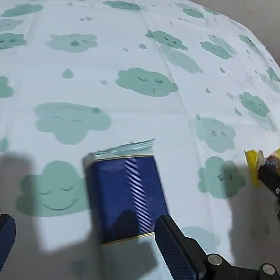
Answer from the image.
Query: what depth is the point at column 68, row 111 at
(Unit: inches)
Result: 7.2in
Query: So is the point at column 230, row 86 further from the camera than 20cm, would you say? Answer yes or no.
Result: Yes
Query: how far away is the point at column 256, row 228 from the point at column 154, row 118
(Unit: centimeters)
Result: 16.2cm
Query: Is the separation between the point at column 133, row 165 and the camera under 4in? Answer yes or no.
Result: No
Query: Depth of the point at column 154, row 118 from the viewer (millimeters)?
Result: 211mm
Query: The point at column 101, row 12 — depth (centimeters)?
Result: 30.3cm
